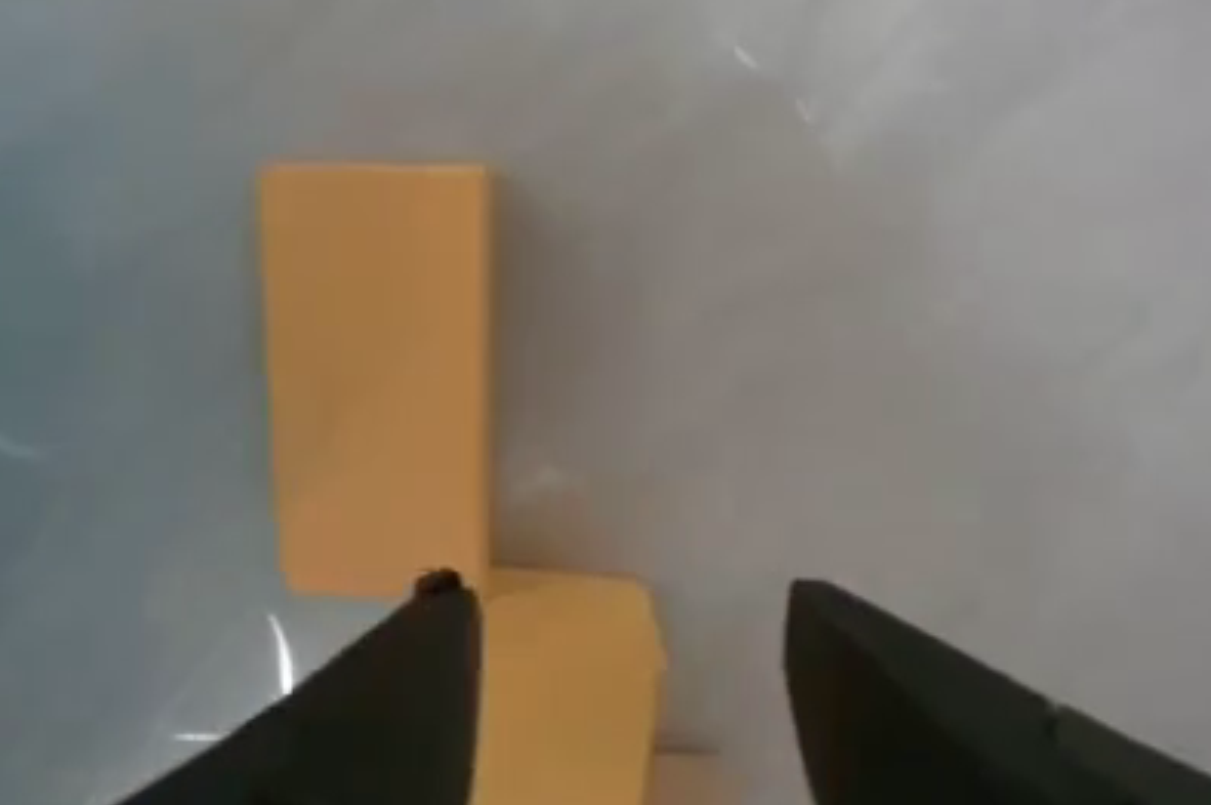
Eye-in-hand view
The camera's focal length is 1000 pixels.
**The length of the orange block at pixel [370, 231] is what? Give it in centimetres. Answer in a sentence.**
End to end, the orange block at pixel [370, 231] spans about 6.1 cm.

**Would the orange block at pixel [370, 231] make it through a 1.3 cm-wide passage?**
no

**Compute the depth of the orange block at pixel [370, 231] in camera coordinates. Give it in centimetres. Answer in a sentence.**
From the lens, the orange block at pixel [370, 231] is about 13.3 cm away.

